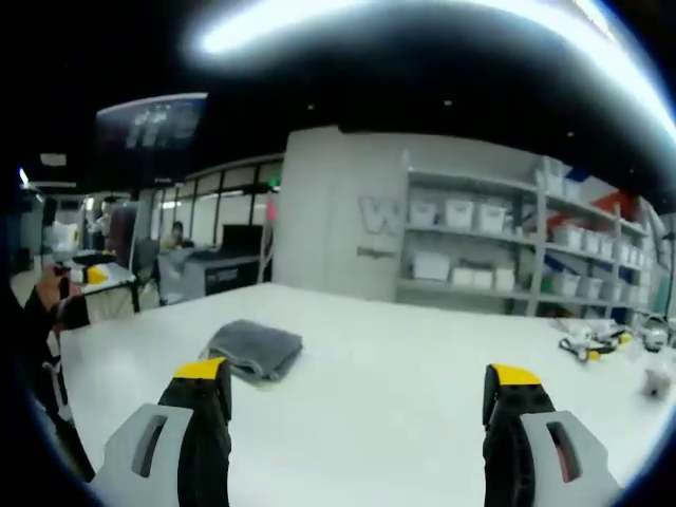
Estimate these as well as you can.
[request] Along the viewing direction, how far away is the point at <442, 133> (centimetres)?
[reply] The camera sees the point at <442, 133> at a depth of 242.3 cm.
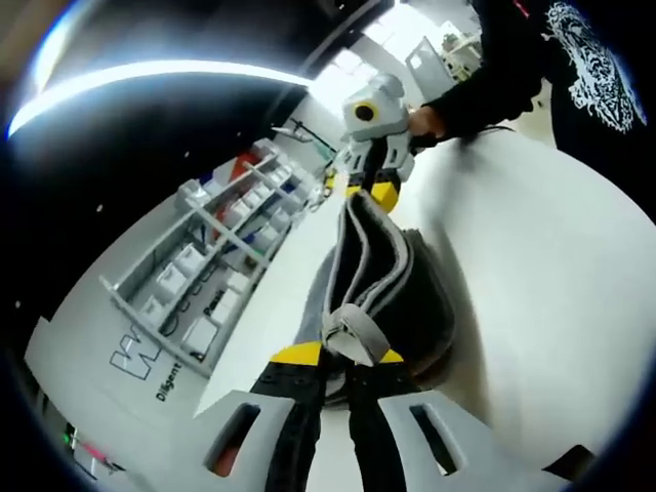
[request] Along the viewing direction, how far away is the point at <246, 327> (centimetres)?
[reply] The camera sees the point at <246, 327> at a depth of 75.3 cm.
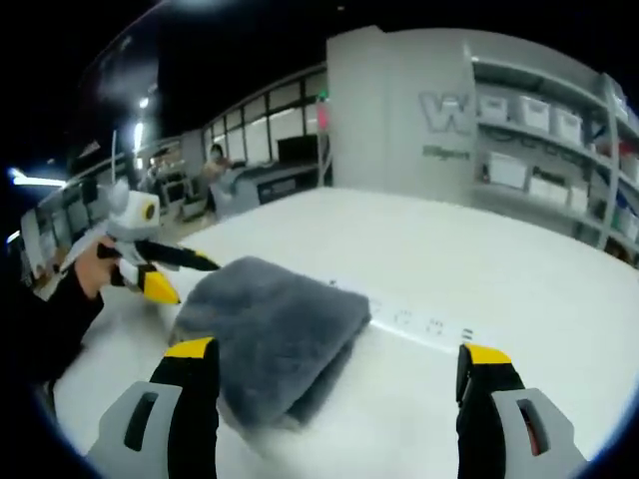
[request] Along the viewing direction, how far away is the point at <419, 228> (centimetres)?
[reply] The camera sees the point at <419, 228> at a depth of 48.9 cm.
